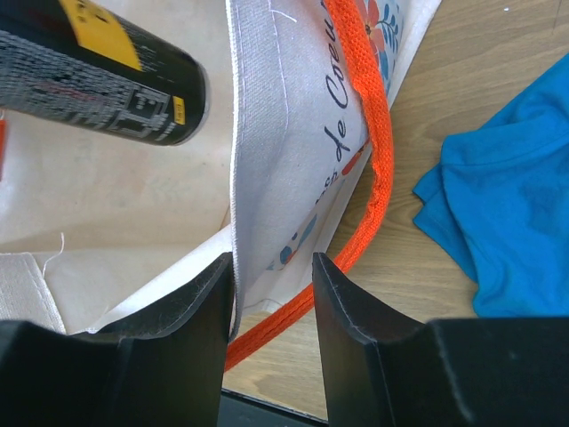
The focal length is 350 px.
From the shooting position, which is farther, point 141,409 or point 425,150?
point 425,150

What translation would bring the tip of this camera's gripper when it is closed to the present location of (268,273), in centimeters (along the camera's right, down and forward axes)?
(-0.2, 0.8, 1.7)

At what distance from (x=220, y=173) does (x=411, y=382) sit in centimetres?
35.0

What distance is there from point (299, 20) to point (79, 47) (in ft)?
0.27

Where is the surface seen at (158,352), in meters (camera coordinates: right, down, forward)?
(-0.023, 0.025, 0.063)

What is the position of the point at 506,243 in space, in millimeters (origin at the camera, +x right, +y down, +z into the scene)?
(152, 19, 239)

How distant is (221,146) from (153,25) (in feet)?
0.41

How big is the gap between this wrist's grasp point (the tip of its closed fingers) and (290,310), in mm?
35

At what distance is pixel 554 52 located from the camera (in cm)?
25.2

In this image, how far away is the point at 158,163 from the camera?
0.33 m

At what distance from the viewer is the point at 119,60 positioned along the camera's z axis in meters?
0.14

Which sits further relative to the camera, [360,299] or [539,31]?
[539,31]

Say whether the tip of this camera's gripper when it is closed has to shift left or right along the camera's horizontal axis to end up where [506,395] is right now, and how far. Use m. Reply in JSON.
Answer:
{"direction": "right", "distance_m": 0.025}

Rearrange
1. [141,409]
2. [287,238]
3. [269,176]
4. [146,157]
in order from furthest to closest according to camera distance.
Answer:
1. [146,157]
2. [287,238]
3. [269,176]
4. [141,409]

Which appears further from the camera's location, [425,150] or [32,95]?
[425,150]

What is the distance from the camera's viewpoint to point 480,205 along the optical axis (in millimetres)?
254

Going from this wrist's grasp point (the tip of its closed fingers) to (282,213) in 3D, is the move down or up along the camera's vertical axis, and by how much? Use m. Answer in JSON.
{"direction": "up", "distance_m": 0.021}

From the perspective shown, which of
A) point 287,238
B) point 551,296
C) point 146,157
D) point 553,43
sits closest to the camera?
point 287,238

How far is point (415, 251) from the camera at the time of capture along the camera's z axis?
0.958ft

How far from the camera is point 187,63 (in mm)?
171

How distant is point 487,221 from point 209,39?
10.90 inches

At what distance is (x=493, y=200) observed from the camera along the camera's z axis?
0.828 ft

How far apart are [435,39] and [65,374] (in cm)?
34.5

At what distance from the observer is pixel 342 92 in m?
0.15

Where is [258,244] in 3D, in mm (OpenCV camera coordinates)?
(-12, 12, 143)

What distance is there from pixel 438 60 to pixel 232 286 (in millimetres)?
270

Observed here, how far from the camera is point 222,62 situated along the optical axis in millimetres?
331
